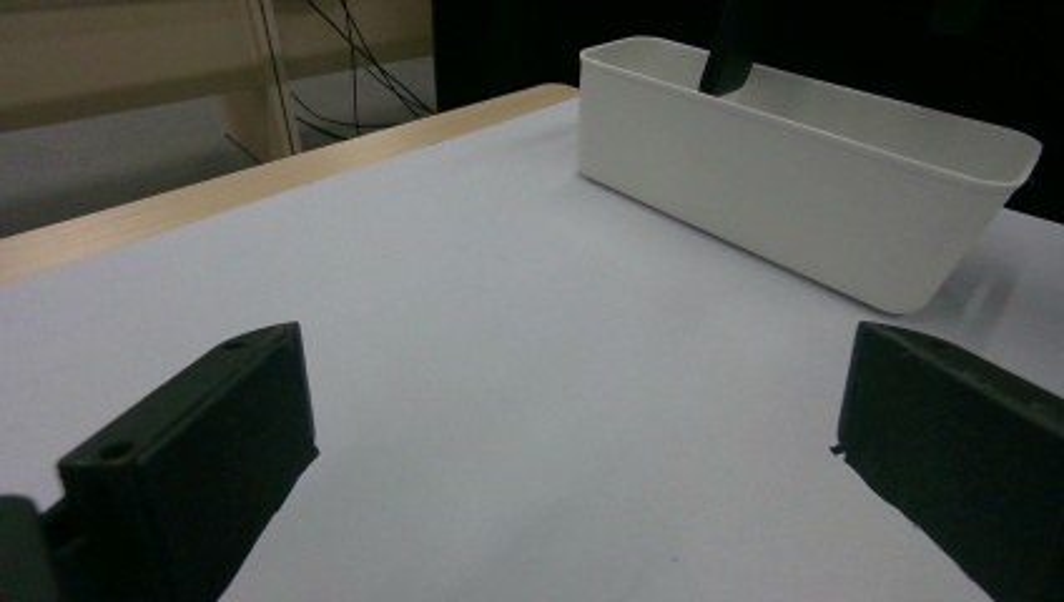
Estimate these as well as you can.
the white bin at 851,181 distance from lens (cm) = 30.7
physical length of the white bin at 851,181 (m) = 0.259
